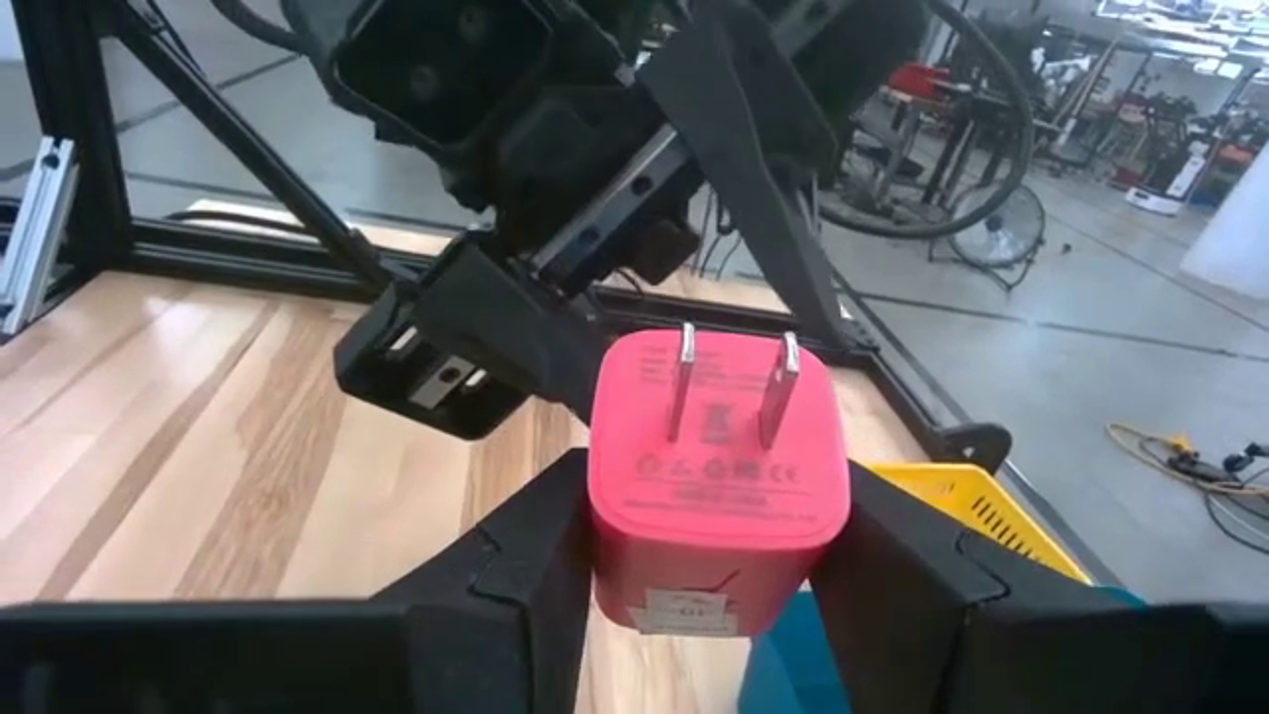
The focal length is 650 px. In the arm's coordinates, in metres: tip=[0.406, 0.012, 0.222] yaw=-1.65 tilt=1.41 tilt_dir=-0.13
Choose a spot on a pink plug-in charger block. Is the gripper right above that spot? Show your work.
Pink plug-in charger block: at (718, 473)
Spot straight below the gripper: (699, 473)
Offset right in the image ~ -0.003 m
Offset up in the image ~ -0.019 m
Image right, in the arm's axes = (cos(yaw), sin(yaw)) = (cos(-1.65), sin(-1.65)) = (-0.079, -0.997)
Image up, in the arm's axes = (-sin(yaw), cos(yaw)) = (0.997, -0.079)
Move = offset right * image right + offset up * image up = -0.003 * (-0.079, -0.997) + (-0.019) * (0.997, -0.079) = (-0.019, 0.004) m
Goal = tip + move = (0.406, 0.012) + (-0.019, 0.004) = (0.387, 0.016) m
Distance to move = sqrt((-0.019)**2 + 0.004**2) = 0.019 m
Lined up (within 0.02 m)? 0.019 < 0.02, so yes
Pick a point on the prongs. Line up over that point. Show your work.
Prongs: at (774, 399)
Spot straight below the gripper: (699, 473)
Offset right in the image ~ 0.001 m
Offset up in the image ~ -0.013 m (as if seen from straight overhead; perspective puts the point's pixel above the landing spot)
Image right, in the arm's axes = (cos(yaw), sin(yaw)) = (cos(-1.65), sin(-1.65)) = (-0.079, -0.997)
Image up, in the arm's axes = (-sin(yaw), cos(yaw)) = (0.997, -0.079)
Move = offset right * image right + offset up * image up = 0.001 * (-0.079, -0.997) + (-0.013) * (0.997, -0.079) = (-0.013, 0.000) m
Goal = tip + move = (0.406, 0.012) + (-0.013, 0.000) = (0.393, 0.012) m
Distance to move = sqrt((-0.013)**2 + 0.000**2) = 0.013 m
Already lined up (within 0.02 m)? 0.013 < 0.02, so yes
